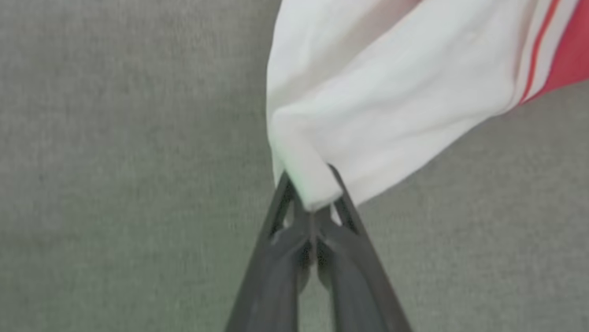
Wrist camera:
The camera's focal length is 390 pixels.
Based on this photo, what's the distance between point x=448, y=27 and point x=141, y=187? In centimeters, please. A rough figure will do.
13

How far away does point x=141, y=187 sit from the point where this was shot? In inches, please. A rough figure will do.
6

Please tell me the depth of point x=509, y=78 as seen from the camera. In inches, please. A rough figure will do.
6

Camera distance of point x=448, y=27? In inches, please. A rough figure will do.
5

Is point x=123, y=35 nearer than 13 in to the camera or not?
Yes.

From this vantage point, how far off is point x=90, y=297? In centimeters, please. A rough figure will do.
15

